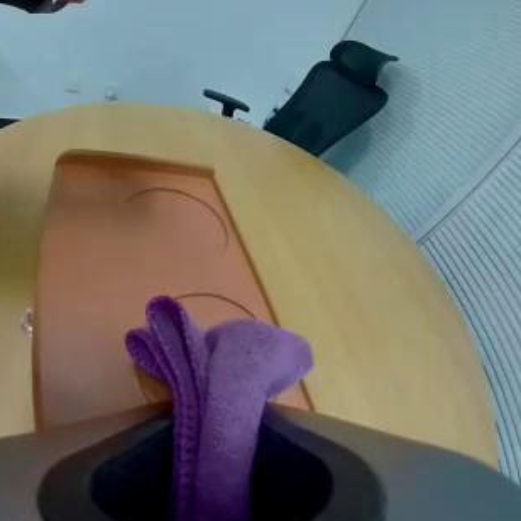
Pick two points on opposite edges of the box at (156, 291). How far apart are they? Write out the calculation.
Physical span ≈ 14.6 cm
Edge pixels: (36, 288), (265, 295)
Span in pixels = √((265 − 36)² + (295 − 288)²) = 229 px
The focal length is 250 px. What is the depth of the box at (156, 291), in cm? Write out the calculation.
Depth = focal length × physical span / span in pixels = 250 × 14.6 / 229 = 15.9 cm
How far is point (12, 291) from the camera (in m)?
0.173
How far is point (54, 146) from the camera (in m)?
0.293
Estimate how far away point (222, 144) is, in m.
0.479
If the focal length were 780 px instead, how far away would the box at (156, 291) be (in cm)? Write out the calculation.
Depth = focal length × physical span / span in pixels = 780 × 14.6 / 229 = 49.7 cm
